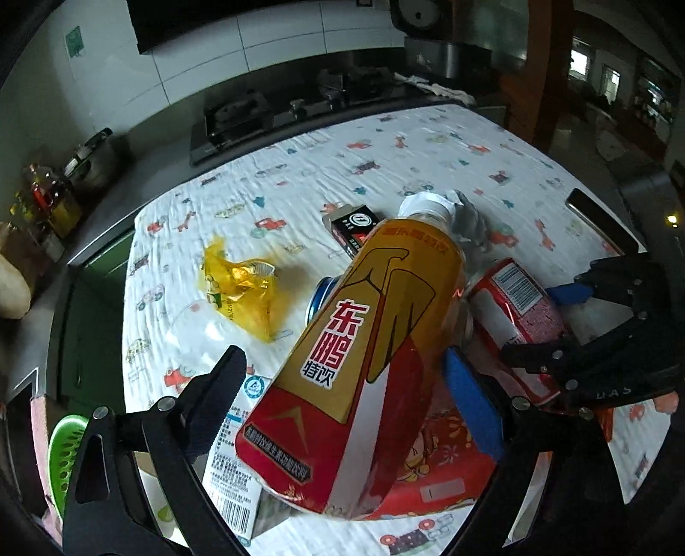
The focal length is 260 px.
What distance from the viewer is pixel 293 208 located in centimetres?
33.4

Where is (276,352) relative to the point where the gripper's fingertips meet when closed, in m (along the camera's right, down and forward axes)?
(-0.061, 0.033, 0.093)

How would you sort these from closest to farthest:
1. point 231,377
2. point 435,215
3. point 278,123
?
point 231,377, point 435,215, point 278,123

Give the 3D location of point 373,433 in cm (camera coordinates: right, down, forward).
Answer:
(1.0, 5.4, 7.9)

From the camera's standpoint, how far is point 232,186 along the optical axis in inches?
15.60

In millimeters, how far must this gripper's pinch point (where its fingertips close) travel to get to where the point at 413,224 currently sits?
71

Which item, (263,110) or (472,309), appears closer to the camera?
(472,309)

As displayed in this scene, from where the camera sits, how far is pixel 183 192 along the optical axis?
0.415 m

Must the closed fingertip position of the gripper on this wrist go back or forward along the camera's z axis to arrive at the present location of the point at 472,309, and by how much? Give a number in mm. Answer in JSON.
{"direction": "forward", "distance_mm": 53}

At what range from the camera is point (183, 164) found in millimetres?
537

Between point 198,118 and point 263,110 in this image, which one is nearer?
point 263,110

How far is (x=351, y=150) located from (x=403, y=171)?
11.0cm

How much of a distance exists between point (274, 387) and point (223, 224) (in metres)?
0.300

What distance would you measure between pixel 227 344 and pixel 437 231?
21.0 centimetres

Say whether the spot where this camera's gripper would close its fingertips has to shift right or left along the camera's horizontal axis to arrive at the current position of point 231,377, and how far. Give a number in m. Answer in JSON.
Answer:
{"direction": "left", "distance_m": 0.046}

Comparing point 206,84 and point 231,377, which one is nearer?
point 231,377

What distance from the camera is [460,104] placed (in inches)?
25.45

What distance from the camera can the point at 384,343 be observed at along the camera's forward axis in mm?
97

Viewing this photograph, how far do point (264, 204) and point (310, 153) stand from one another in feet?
0.479

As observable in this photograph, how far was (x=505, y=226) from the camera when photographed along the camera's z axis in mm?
281

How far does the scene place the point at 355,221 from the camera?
0.913ft

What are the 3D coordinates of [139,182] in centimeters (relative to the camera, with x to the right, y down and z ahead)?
(-57.5, -26.2, 54.1)

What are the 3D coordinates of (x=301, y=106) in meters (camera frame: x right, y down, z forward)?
(-0.118, -0.460, 0.602)

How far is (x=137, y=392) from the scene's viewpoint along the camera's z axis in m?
0.201

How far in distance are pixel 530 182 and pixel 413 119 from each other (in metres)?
0.288

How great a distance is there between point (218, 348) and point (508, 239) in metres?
0.340

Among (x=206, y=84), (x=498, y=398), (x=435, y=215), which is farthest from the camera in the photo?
(x=206, y=84)
